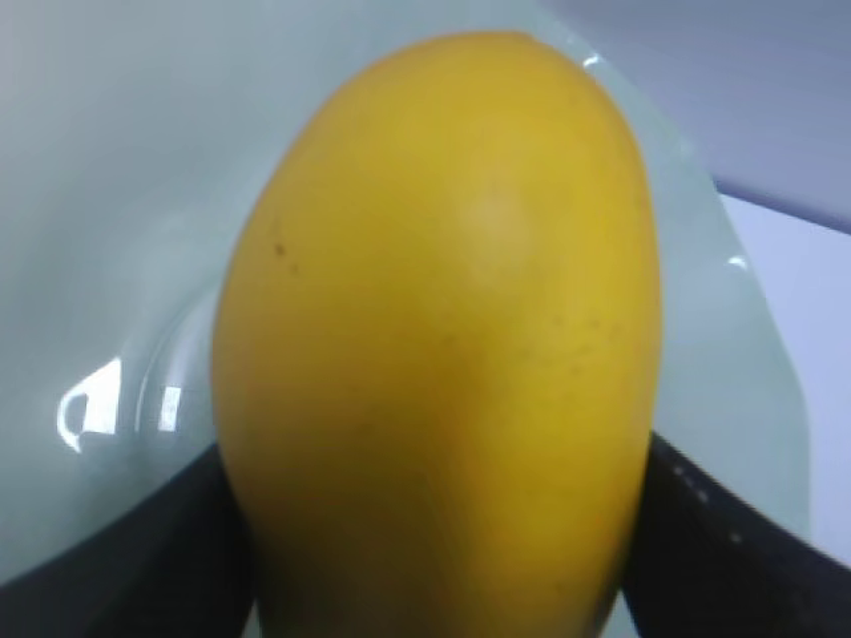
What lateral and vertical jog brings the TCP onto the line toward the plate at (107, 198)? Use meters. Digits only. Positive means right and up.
[-0.079, +0.038]
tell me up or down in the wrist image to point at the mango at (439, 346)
up
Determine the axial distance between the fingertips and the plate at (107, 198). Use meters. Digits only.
0.055
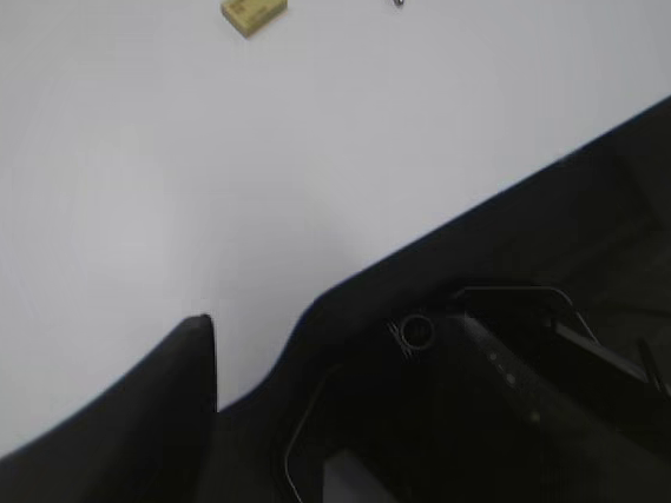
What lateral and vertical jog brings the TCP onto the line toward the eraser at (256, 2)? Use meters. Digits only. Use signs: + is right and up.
[-0.036, +0.061]
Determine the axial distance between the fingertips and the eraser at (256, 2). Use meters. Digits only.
0.241
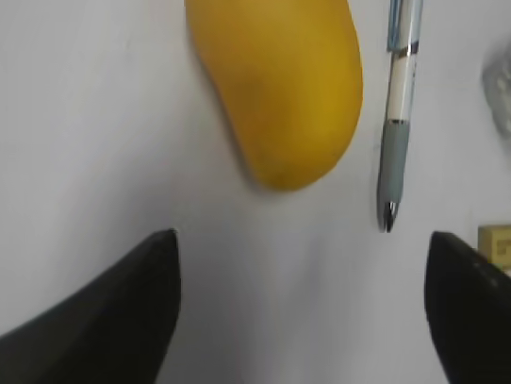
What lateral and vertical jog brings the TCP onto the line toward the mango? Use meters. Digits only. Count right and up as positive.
[-0.008, +0.041]
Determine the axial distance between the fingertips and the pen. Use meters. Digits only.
0.120
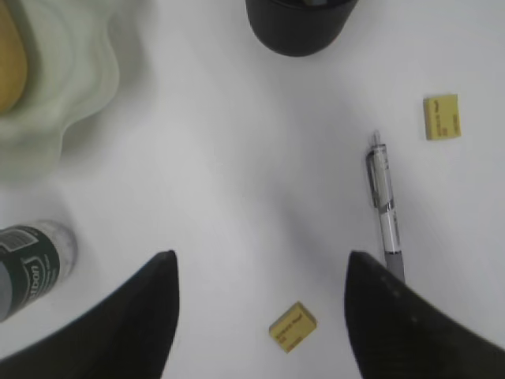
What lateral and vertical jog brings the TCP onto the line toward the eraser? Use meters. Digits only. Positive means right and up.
[+0.028, -0.144]
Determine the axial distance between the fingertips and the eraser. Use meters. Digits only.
0.139
